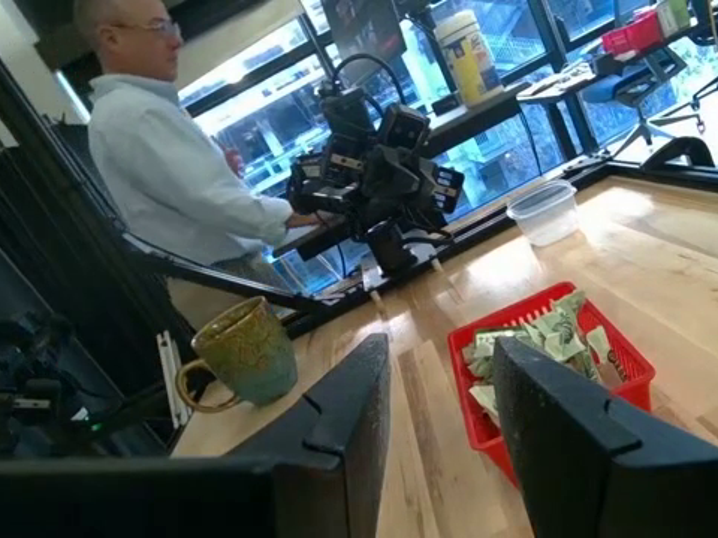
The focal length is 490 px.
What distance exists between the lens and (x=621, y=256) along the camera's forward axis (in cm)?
49.4

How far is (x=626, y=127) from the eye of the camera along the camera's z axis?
2.67 meters

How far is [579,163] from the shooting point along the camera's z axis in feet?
2.64

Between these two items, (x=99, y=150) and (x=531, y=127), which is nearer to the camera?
(x=99, y=150)

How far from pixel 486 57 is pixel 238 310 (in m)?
0.82

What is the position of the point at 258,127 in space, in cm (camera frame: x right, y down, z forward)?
(-56.9, -80.6, 282.2)

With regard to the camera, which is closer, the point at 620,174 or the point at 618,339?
the point at 618,339

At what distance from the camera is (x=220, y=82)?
2.76 metres

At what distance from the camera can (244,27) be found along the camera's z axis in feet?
8.12

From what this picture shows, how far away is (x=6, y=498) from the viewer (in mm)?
38

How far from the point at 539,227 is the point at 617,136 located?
254.1 cm

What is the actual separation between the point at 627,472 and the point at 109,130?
3.228 ft

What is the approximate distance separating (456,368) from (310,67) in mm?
2663

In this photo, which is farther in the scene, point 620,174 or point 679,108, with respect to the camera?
point 679,108

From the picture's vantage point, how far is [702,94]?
266.6 cm

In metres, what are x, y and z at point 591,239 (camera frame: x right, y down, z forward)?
(0.283, -0.036, 0.567)

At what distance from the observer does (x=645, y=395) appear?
0.26 meters

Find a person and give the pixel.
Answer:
[171,165]
